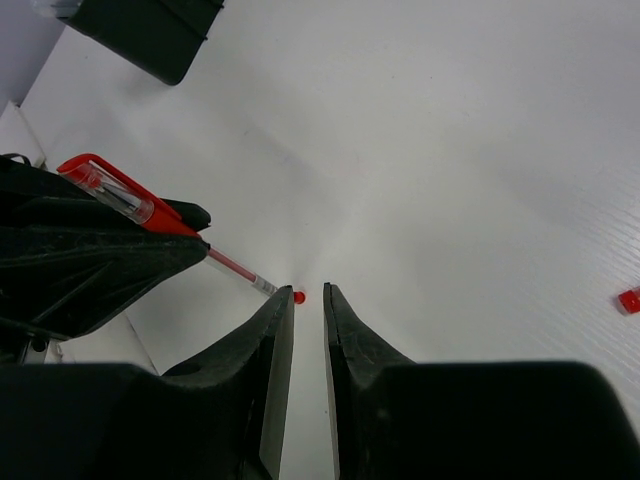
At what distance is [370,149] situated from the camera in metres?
0.257

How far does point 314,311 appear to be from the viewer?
0.823 feet

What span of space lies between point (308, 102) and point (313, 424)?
0.220 m

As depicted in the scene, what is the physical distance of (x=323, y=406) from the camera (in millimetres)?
233

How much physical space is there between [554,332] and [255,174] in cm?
22.0

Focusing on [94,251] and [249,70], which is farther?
[249,70]

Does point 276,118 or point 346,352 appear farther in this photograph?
point 276,118

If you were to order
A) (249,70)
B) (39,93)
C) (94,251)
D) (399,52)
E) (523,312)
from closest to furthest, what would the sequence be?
1. (94,251)
2. (523,312)
3. (399,52)
4. (249,70)
5. (39,93)

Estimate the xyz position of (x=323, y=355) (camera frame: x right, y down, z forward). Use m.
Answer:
(0.001, 0.069, 0.241)

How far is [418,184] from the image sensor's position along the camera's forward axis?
234 millimetres

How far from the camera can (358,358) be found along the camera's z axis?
0.080 metres

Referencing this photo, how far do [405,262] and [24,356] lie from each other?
194 millimetres

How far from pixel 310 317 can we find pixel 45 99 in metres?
0.517

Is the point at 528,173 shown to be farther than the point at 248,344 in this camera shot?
Yes

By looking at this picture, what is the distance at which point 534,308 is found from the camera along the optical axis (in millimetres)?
190

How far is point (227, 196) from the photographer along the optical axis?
1.025 feet

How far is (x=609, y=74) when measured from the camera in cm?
19.6

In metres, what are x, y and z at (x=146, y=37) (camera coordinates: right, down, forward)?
(-0.151, -0.177, 0.336)

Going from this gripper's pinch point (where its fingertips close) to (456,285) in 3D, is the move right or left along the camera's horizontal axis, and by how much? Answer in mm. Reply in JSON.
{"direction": "right", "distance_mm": 77}

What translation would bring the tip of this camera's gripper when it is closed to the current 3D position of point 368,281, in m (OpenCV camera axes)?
(0.033, 0.004, 0.088)

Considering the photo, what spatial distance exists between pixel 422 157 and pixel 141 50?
0.873 feet

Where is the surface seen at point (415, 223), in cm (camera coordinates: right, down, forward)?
(5.4, -1.1, 23.0)

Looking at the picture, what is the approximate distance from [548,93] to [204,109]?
27.0 centimetres

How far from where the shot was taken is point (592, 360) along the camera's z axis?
175 mm

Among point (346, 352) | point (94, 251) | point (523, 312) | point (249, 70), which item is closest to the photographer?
point (346, 352)

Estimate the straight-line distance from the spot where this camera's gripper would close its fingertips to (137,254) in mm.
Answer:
76

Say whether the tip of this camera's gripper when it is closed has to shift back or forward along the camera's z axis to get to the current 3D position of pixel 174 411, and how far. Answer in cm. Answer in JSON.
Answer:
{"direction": "back", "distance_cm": 10.8}
